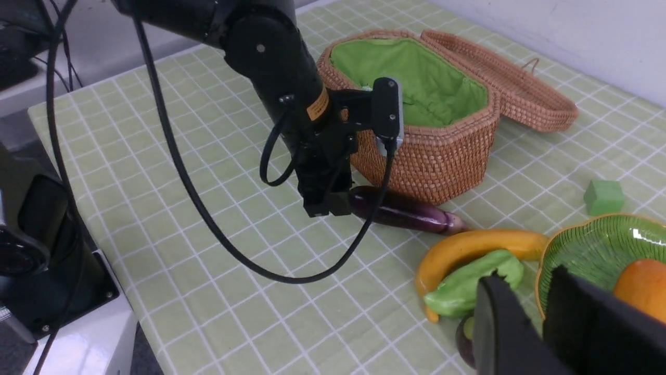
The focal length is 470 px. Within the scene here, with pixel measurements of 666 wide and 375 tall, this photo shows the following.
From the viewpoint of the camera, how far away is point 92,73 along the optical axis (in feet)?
3.078

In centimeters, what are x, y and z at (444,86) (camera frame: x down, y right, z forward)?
(-16.1, 14.9, 69.4)

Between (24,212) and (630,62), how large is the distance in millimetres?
886

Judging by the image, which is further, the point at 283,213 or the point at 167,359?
the point at 283,213

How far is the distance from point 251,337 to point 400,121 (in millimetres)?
281

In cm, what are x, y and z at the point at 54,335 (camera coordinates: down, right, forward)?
(15.1, -31.2, 51.1)

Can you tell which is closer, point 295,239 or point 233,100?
point 295,239

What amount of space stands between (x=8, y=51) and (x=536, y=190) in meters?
0.944

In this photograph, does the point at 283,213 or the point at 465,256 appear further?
the point at 283,213

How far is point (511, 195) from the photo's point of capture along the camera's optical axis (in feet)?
2.140

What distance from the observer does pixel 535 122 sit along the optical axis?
0.650 meters

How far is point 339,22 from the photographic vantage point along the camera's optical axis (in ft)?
3.357

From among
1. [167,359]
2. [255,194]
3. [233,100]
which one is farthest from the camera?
[233,100]

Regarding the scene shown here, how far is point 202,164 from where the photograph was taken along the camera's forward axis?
0.716m

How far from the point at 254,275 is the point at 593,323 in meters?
0.502

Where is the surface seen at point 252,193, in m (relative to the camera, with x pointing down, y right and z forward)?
(-0.003, -0.129, 0.669)

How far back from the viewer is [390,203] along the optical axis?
59.6cm

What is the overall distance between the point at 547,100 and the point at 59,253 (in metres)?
0.687

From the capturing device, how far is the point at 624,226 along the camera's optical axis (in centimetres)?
56.2

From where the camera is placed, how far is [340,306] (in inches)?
21.20

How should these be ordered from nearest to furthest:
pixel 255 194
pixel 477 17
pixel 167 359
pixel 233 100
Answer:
1. pixel 167 359
2. pixel 255 194
3. pixel 233 100
4. pixel 477 17

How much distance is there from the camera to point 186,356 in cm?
50.3

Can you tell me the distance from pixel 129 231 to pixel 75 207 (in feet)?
0.435
